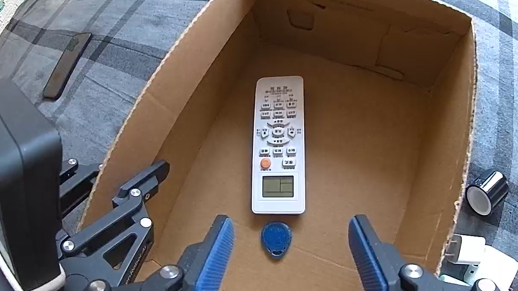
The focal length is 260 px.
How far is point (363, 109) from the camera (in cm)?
26.0
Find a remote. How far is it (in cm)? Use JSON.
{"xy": [279, 147], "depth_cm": 23.3}
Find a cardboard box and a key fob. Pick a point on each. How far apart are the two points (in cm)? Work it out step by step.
Cardboard box: pixel (447, 130), depth ≈ 17.5 cm
Key fob: pixel (276, 240), depth ≈ 22.2 cm
Offset across the image ≈ 16.2 cm
Depth offset = 22.2 - 17.5 = 4.7 cm
Distance = sqrt(offset across the image^2 + depth offset^2) = sqrt(16.2^2 + 4.7^2) = 16.9 cm
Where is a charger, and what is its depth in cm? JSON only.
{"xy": [470, 249], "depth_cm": 18.8}
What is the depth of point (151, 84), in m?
0.163
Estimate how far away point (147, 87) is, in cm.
16.0
